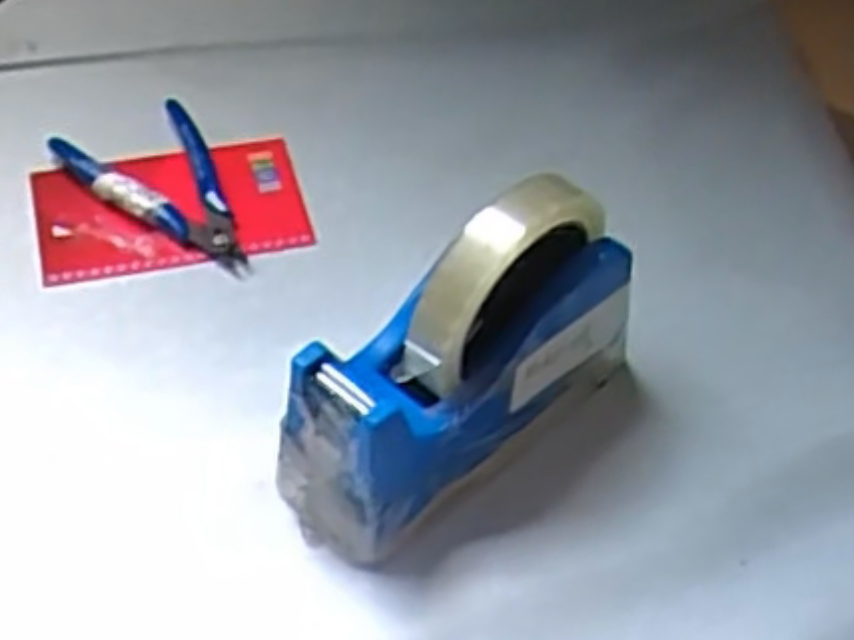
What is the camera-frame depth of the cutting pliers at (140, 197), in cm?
59.1
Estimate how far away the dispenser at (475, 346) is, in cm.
47.6
